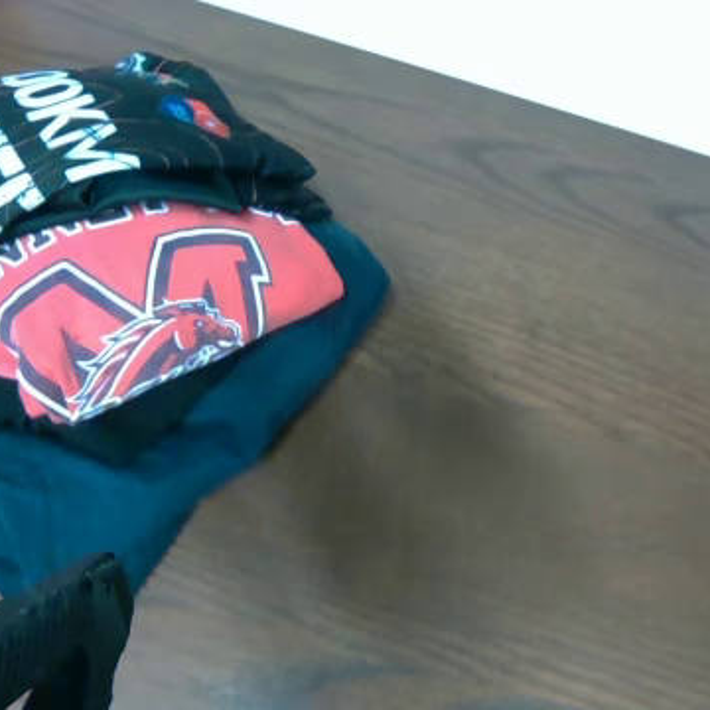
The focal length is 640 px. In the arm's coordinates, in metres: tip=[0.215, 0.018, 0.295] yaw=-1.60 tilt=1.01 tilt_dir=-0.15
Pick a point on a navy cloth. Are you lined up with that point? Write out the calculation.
Navy cloth: pixel (10, 503)
Going straight down, the gripper lands at: (321, 698)
Offset right in the image: about -0.157 m
Offset up in the image: about 0.072 m
Image right, in the arm's axes = (cos(yaw), sin(yaw)) = (cos(-1.60), sin(-1.60)) = (-0.029, -1.000)
Image up, in the arm's axes = (-sin(yaw), cos(yaw)) = (1.000, -0.029)
Move = offset right * image right + offset up * image up = -0.157 * (-0.029, -1.000) + 0.072 * (1.000, -0.029) = (0.077, 0.155) m
New position = tip + move = (0.215, 0.018) + (0.077, 0.155) = (0.292, 0.173) m
Length of the move = sqrt(0.077^2 + 0.155^2) = 0.173 m
Lined up (within 0.02 m)? 0.173 >= 0.02, so no
